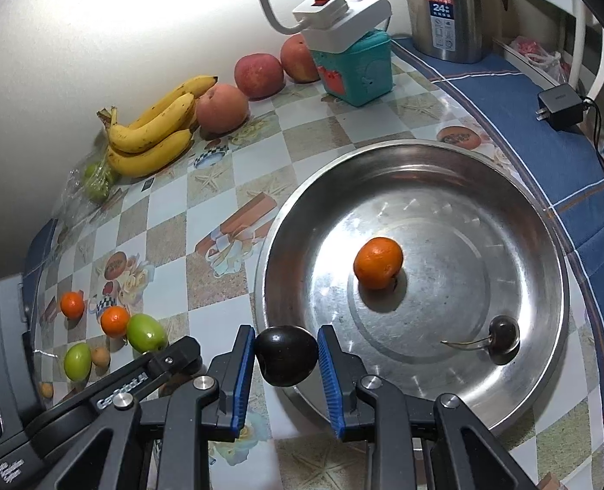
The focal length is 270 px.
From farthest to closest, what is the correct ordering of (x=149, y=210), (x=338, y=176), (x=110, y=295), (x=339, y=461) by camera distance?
(x=149, y=210)
(x=110, y=295)
(x=338, y=176)
(x=339, y=461)

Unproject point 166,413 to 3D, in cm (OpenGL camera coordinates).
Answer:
(-3.6, -4.6, -5.5)

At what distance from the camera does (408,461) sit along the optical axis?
0.139 ft

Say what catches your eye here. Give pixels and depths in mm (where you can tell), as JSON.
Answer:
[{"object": "white power strip", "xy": [341, 16]}, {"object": "stemmed cherry", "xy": [502, 335], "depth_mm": 134}, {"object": "teal box", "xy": [354, 68], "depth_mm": 236}, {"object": "steel plate", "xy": [523, 383]}, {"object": "steel kettle", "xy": [449, 10]}, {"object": "black charger", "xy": [559, 107]}]

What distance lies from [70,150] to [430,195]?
2.140 feet

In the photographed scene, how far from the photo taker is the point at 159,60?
322mm

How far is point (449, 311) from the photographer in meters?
0.17

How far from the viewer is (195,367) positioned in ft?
0.63

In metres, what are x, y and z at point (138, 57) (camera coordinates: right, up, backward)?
(-0.266, 0.329, -0.304)

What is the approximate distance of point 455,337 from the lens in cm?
15.7

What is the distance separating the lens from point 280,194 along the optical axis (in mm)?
254

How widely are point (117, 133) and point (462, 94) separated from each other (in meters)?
0.49

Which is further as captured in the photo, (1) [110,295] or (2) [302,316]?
(1) [110,295]

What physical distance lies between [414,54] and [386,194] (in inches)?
12.12

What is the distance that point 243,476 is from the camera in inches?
5.73

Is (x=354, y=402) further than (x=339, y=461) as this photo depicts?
No

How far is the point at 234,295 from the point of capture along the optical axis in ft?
0.73

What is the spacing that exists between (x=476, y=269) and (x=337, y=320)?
116 mm
